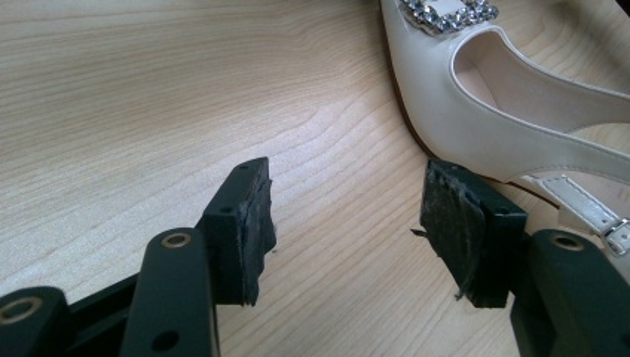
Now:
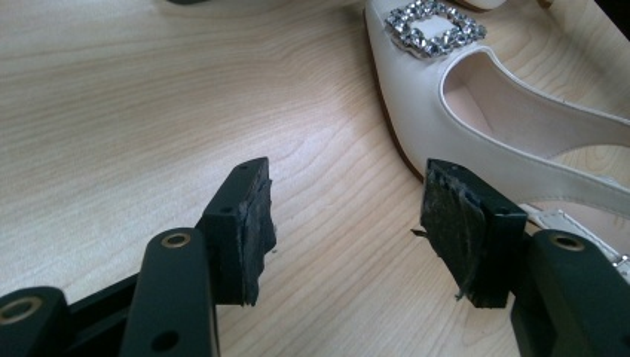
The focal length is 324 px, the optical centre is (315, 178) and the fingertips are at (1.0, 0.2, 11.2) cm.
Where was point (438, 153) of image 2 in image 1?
[449, 129]
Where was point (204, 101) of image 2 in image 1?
[223, 69]
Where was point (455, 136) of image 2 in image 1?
[465, 110]
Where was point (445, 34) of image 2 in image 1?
[457, 13]
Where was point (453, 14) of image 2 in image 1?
out of view
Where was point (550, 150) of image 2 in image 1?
[559, 129]
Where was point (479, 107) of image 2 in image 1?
[489, 89]
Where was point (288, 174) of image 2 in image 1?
[301, 141]
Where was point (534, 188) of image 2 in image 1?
[540, 158]
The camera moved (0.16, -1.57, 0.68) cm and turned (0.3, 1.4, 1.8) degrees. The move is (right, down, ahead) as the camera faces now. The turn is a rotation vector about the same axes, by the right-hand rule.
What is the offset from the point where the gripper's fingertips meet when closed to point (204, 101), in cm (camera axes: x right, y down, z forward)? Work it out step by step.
In image 1: (223, 69)
Lens distortion: small
With the camera's turn undone = (223, 69) rotated by (-0.3, -1.4, -1.8) degrees = (211, 73)
Disparity in y = 73 − 101 = -28 px
Pixels from centre = 73 − 178 = -105 px
Depth = (focal length × move down − pixels from centre × move ahead) ÷ disparity = (324 × (-1.57) − (-105) × 0.68) ÷ (-28) = (-508.68 − (-71.4)) ÷ (-28) = -437.28 ÷ (-28) = 15.6 cm
Right of the camera = (x − centre x) × depth ÷ focal length = (204 − 315) × 15.6 ÷ 324 = -5.3 cm
Down from the camera = (y − centre y) × depth ÷ focal length = (101 − 178) × 15.6 ÷ 324 = -3.7 cm
From the fingertips = (right, down, depth) − fingertips = (-5.3, -3.7, 15.6) − (1.0, 0.2, 11.2) = (-6.3, -3.9, 4.4) cm
Would the fingertips close on that exact spot? no
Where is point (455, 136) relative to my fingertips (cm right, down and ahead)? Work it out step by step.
In image 1: (465, 110)
Lens distortion: small
With the camera's turn undone = (465, 110) rotated by (-0.3, -1.4, -1.8) degrees = (453, 108)
Disparity in y = 108 − 136 = -28 px
Pixels from centre = 108 − 178 = -70 px
Depth = (focal length × move down − pixels from centre × move ahead) ÷ disparity = (324 × (-1.57) − (-70) × 0.68) ÷ (-28) = (-508.68 − (-47.6)) ÷ (-28) = -461.08 ÷ (-28) = 16.5 cm
Right of the camera = (x − centre x) × depth ÷ focal length = (455 − 315) × 16.5 ÷ 324 = 7.1 cm
Down from the camera = (y − centre y) × depth ÷ focal length = (136 − 178) × 16.5 ÷ 324 = -2.1 cm
From the fingertips = (right, down, depth) − fingertips = (7.1, -2.1, 16.5) − (1.0, 0.2, 11.2) = (6.1, -2.3, 5.3) cm
Would the fingertips close on that exact spot? no
